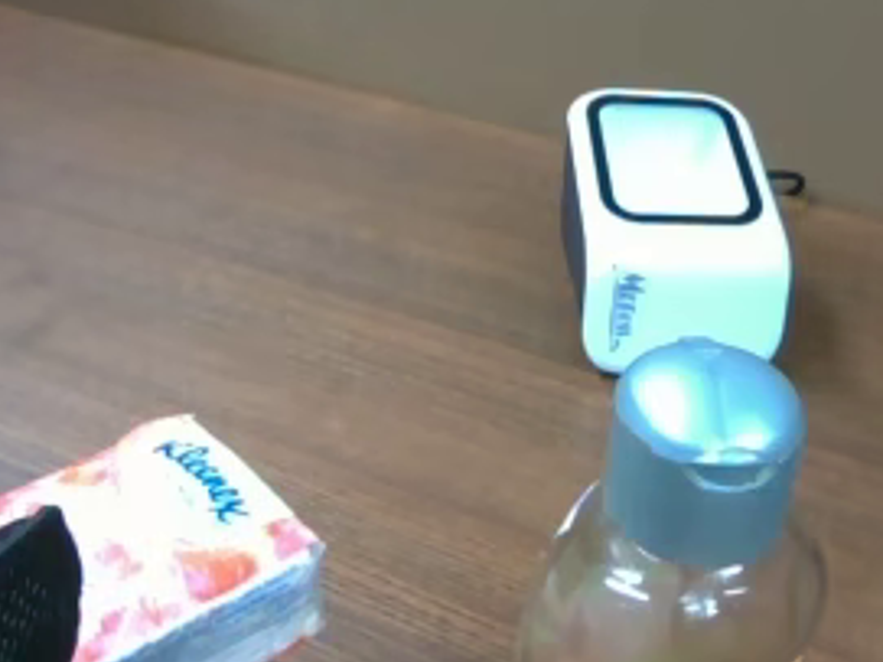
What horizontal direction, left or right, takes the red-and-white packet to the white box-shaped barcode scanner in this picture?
right
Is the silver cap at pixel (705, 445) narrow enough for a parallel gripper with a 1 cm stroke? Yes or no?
no
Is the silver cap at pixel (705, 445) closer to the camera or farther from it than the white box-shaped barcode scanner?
closer
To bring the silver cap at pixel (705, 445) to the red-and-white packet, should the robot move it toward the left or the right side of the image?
left
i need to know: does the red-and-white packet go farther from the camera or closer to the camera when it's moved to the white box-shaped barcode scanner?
farther
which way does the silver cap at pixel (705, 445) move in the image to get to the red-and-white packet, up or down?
down
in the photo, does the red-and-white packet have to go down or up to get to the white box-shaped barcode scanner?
up
